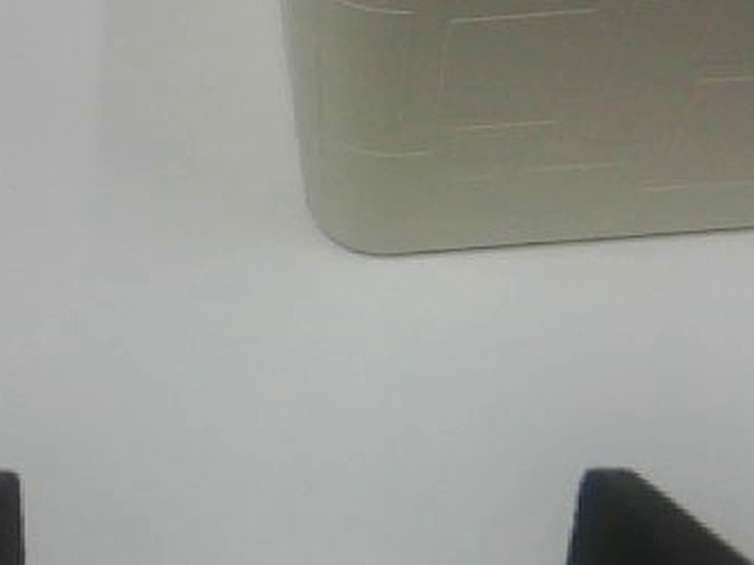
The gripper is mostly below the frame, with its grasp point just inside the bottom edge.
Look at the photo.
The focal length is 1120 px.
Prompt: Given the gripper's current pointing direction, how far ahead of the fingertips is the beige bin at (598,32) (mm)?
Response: 252 mm

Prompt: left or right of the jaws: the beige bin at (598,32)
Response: Right

